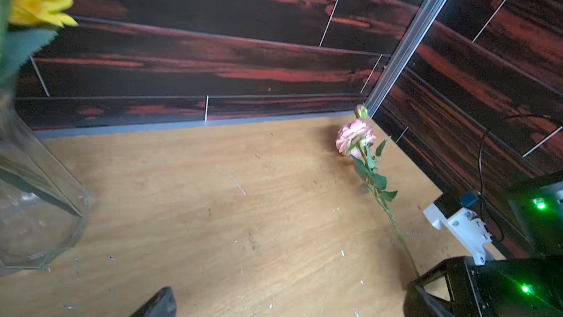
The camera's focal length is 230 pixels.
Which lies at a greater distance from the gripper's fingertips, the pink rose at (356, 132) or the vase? The pink rose.
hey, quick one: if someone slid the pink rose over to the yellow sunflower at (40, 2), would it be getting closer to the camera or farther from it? Closer.
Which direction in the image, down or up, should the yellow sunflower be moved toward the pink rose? Down.
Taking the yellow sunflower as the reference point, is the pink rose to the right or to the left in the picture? Right.
